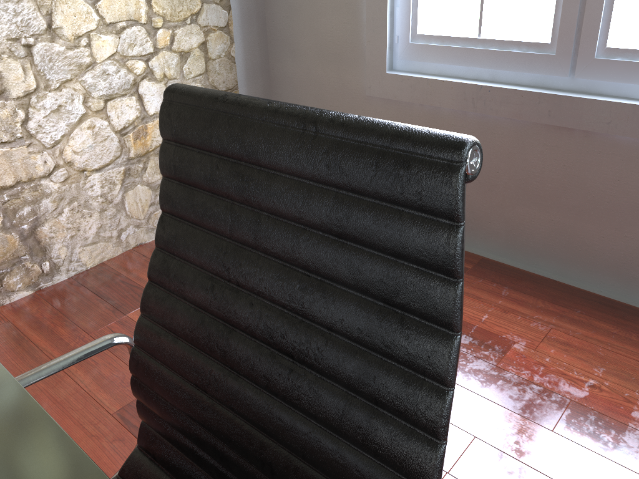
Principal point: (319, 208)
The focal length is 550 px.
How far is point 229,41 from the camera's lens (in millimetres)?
2574

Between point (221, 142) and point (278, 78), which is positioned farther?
point (278, 78)

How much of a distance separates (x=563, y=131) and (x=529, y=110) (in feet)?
0.46

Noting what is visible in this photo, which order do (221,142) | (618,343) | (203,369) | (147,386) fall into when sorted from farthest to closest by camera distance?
1. (618,343)
2. (147,386)
3. (203,369)
4. (221,142)

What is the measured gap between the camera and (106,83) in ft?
7.12

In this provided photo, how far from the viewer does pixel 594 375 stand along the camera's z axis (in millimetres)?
1639

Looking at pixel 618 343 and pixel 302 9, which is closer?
pixel 618 343

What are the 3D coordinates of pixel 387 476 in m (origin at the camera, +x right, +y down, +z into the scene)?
(0.07, 0.26, 0.54)

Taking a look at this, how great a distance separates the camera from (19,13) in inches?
73.8

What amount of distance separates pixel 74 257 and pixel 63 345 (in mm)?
491

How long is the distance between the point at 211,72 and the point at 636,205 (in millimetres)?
1813

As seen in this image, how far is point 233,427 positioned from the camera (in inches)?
26.4

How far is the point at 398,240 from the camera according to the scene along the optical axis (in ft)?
1.66

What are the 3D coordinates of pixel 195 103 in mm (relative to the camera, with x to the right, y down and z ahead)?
(-148, -125, 658)

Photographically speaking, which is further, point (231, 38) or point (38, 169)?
point (231, 38)

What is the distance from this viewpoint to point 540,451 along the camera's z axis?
4.59 ft

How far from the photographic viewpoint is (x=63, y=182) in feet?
7.03

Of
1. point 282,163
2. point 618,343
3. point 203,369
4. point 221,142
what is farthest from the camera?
point 618,343

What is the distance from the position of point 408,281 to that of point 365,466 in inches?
7.8

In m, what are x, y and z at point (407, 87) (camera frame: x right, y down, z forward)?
(0.37, -0.51, 2.31)

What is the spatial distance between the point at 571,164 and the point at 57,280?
2016mm

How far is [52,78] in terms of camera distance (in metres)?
2.01

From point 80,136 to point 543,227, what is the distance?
1.83m
